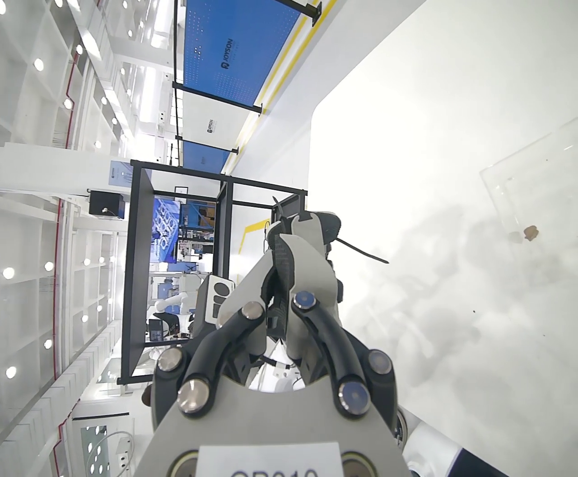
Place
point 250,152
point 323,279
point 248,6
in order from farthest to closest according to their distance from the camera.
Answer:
point 250,152 > point 248,6 > point 323,279

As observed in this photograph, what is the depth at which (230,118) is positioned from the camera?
139.49 inches

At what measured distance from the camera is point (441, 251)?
26.9cm

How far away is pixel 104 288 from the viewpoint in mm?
4802

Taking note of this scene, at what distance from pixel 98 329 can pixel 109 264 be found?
1443mm

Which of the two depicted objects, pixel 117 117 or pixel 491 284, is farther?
pixel 117 117

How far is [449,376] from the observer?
248 mm

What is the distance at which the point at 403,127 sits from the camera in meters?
0.331

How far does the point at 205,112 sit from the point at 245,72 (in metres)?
1.120

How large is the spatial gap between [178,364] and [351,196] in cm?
42.5

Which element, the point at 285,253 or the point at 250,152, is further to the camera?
the point at 250,152

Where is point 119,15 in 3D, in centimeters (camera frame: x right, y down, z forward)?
(-274.9, -380.8, 321.7)

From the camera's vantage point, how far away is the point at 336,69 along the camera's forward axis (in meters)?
1.579

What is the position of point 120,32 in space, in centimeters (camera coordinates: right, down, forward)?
(-283.4, -364.0, 340.8)

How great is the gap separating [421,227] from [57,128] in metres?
4.743

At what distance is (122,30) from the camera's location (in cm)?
342.1

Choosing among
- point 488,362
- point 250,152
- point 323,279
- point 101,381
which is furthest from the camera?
point 101,381

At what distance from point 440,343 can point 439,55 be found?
395 mm

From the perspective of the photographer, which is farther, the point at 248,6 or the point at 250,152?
the point at 250,152

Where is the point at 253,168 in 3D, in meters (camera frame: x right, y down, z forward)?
(-0.457, -1.093, 3.450)

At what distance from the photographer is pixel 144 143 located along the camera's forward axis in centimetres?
466.1

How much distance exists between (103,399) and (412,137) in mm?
5816

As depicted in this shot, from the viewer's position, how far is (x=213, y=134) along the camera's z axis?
395.4 cm
